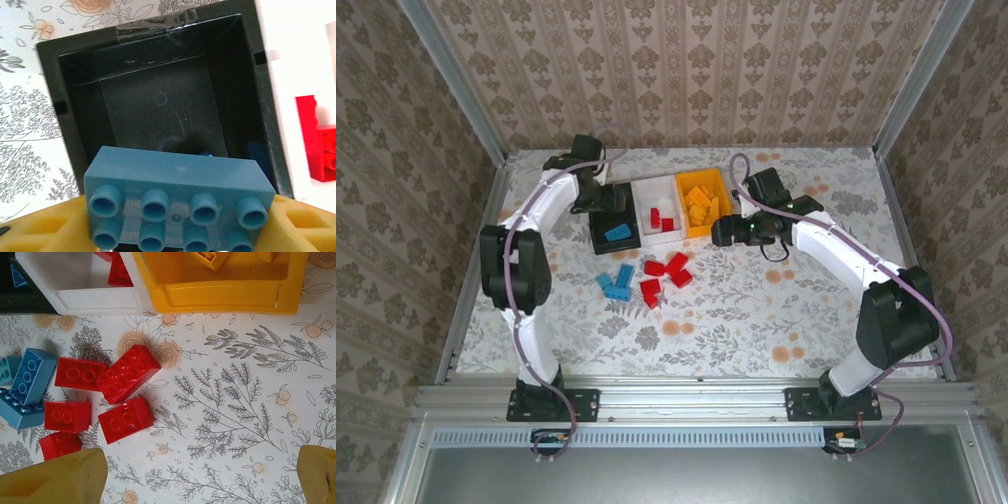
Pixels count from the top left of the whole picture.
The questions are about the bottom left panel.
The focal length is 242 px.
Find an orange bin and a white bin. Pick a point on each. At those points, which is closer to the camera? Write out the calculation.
Orange bin: at (216, 295), depth ≈ 19.2 cm
White bin: at (68, 274), depth ≈ 25.6 cm
Depths: 19.2 < 25.6
Closer: orange bin
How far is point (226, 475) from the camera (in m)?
0.226
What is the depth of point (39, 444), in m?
0.309
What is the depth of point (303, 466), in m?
0.090
